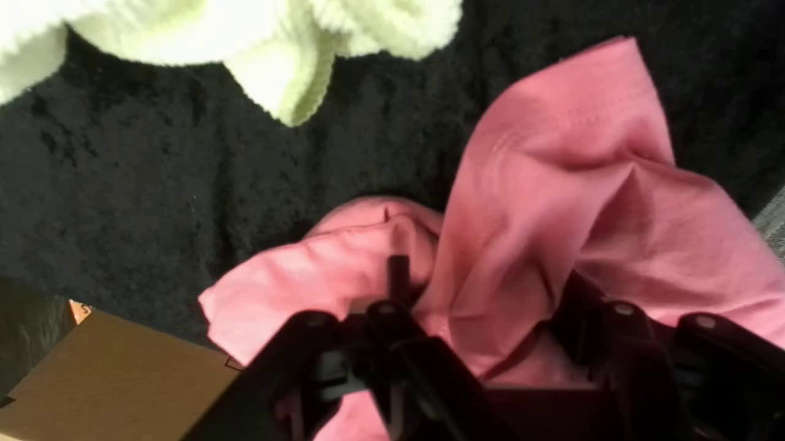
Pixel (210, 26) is 47 mm above the table.
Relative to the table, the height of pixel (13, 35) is 66 mm.
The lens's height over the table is 145 mm.
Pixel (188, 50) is 48 mm above the table.
